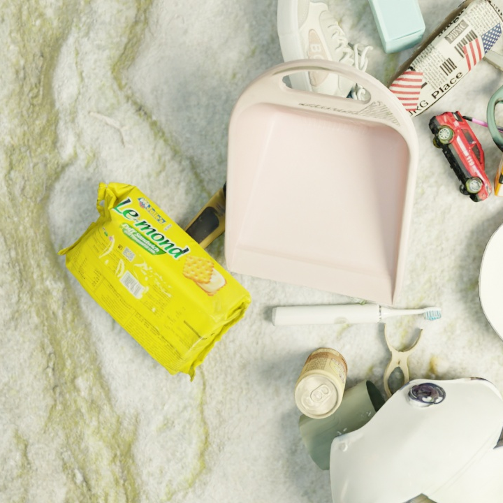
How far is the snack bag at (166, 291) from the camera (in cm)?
81.3
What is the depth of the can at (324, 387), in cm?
80.7
